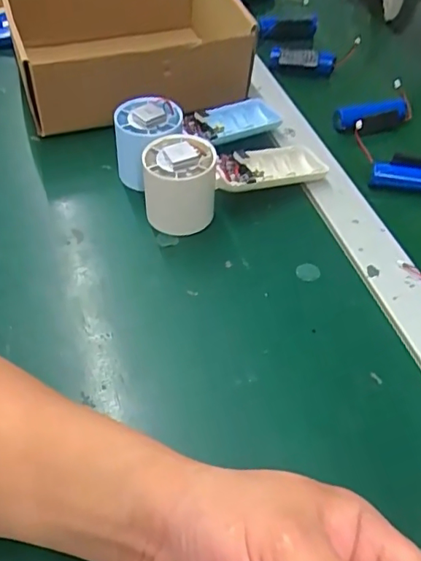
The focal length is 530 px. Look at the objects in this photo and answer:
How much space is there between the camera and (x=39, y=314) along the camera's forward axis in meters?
0.35

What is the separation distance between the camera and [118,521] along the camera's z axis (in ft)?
0.66

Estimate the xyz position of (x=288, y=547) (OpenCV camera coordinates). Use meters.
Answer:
(0.025, 0.086, 0.163)

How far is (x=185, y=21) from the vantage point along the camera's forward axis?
634 millimetres

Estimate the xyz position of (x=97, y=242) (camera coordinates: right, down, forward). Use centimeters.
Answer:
(-8.8, -2.8, 40.6)

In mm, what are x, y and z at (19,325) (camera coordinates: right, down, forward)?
(-130, 30, 347)

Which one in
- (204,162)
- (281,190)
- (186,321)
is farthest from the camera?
(281,190)

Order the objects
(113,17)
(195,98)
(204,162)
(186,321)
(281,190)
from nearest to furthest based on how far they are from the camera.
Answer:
(186,321), (204,162), (281,190), (195,98), (113,17)

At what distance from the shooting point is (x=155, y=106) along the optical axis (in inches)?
16.92

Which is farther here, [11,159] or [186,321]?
[11,159]

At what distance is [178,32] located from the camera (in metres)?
0.64

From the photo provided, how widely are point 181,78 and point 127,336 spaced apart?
0.27 meters

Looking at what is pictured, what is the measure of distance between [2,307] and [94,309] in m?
0.06

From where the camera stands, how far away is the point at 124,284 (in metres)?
0.37

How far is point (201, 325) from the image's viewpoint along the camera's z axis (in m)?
0.35

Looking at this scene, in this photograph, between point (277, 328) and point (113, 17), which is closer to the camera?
point (277, 328)

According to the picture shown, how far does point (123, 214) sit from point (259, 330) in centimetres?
15.5

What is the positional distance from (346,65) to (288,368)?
391 mm

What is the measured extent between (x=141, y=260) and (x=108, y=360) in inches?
3.53

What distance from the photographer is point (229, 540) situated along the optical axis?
0.17 m

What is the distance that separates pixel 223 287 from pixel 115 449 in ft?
0.60

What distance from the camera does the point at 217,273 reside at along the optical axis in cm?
38.3

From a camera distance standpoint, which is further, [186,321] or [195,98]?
[195,98]
